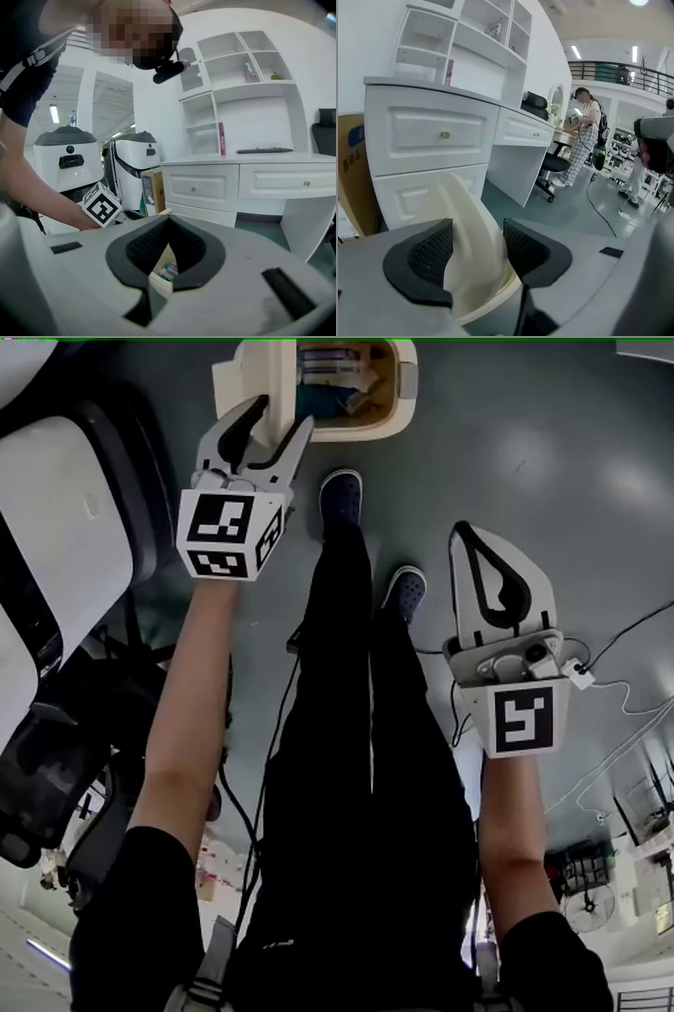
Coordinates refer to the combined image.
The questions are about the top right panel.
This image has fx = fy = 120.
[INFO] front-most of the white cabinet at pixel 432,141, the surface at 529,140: The white cabinet at pixel 432,141
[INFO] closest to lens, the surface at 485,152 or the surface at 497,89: The surface at 485,152
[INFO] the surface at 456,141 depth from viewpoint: 12.6 in
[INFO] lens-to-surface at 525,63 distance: 33.7 in
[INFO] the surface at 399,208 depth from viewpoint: 10.2 in
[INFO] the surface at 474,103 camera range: 12.3 in
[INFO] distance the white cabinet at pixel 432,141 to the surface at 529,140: 19.8 in
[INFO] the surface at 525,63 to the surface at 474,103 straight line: 38.9 in
